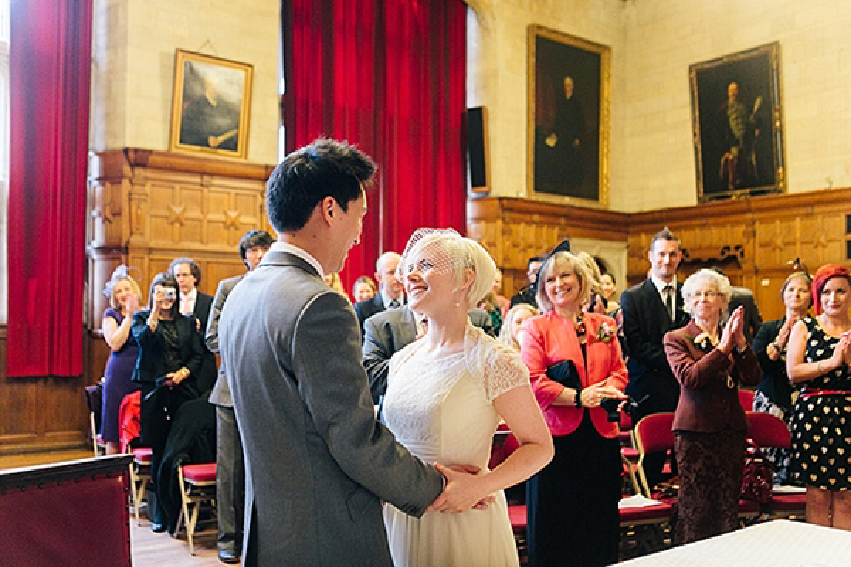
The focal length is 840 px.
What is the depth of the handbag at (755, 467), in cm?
454.3
